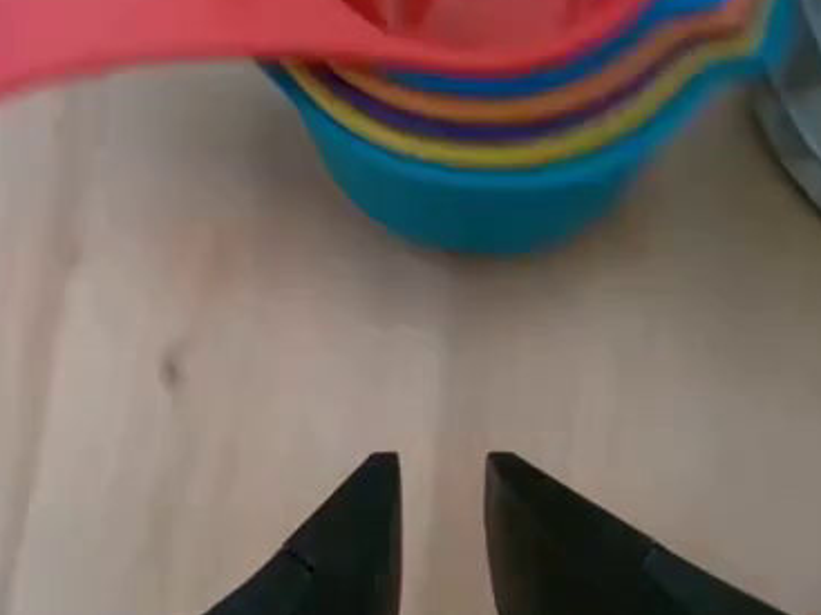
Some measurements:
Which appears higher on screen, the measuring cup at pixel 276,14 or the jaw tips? the measuring cup at pixel 276,14
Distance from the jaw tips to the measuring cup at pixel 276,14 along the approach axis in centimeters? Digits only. 2.0
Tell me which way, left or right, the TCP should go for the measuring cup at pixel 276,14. left
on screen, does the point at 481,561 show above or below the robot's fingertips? below
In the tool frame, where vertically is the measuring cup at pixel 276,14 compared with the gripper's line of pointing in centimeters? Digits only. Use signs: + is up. 6.7
